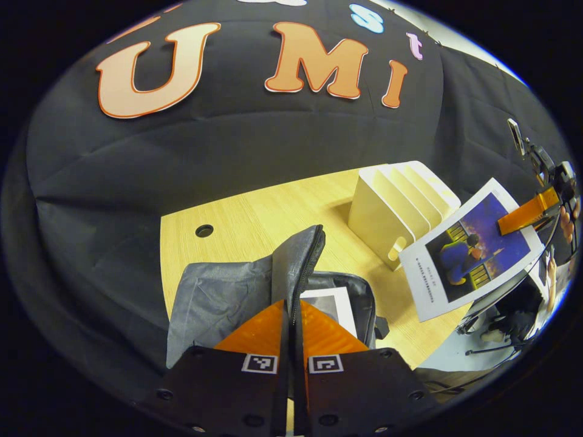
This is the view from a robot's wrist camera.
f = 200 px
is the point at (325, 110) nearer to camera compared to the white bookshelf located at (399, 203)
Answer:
no
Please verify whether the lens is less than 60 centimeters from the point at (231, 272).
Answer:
yes
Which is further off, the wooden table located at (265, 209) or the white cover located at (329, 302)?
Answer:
the wooden table
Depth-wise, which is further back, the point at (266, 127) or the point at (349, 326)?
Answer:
the point at (266, 127)
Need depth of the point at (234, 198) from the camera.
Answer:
67.6 centimeters
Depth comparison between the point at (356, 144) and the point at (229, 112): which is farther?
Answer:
the point at (356, 144)
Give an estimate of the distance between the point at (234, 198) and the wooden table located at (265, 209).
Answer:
13.5 centimeters
